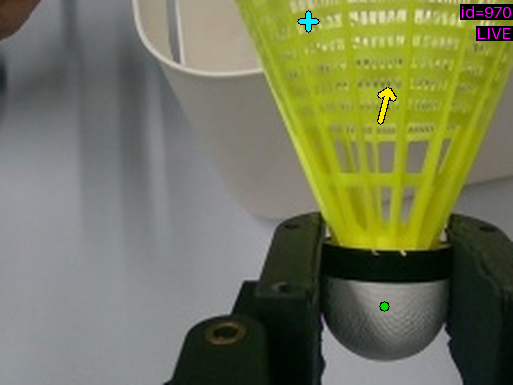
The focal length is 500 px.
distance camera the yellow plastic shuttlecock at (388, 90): 6.9 cm.
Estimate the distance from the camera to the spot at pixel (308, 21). 6.8 cm.
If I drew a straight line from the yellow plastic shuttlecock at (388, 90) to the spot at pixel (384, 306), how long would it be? 3.7 cm.
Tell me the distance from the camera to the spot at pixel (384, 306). 8.3 cm.
